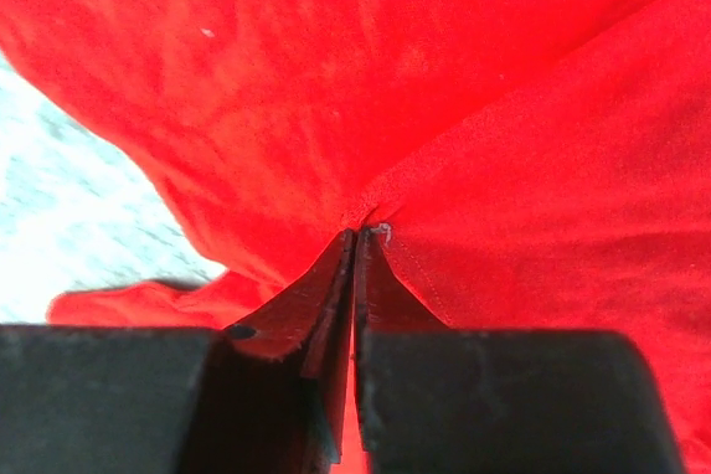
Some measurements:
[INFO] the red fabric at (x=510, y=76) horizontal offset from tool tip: 44 millimeters to the right
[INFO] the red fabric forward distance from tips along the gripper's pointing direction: 30 millimeters
